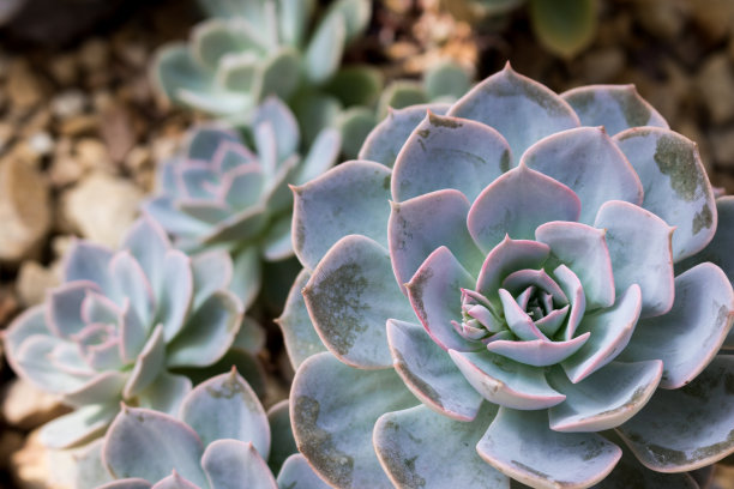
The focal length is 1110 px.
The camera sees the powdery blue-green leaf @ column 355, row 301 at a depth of 0.360 m.
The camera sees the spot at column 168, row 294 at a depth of 0.438 m.
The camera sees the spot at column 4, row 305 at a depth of 0.529 m.
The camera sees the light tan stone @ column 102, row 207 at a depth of 0.562 m.
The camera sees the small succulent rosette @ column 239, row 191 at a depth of 0.473 m.
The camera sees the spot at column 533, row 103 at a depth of 0.373 m.
